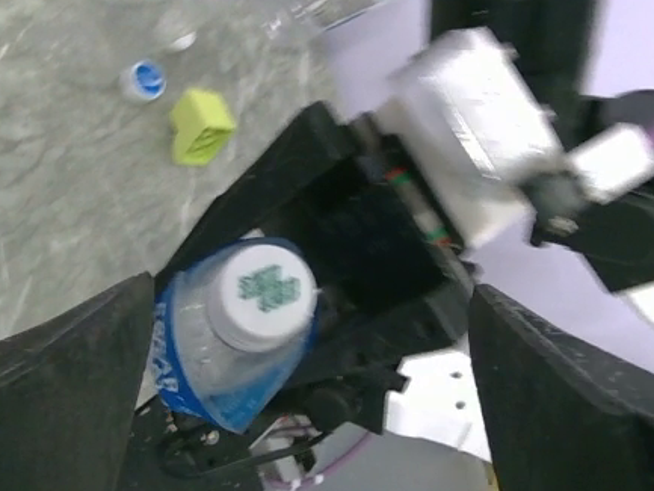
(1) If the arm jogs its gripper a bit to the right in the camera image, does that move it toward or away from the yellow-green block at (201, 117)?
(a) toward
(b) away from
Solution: b
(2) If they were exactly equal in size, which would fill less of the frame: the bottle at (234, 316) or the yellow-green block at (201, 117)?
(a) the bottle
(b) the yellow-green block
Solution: b
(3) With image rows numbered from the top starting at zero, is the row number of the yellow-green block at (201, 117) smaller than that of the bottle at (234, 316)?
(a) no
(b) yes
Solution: b
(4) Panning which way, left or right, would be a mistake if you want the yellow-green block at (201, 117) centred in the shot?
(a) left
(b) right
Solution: b
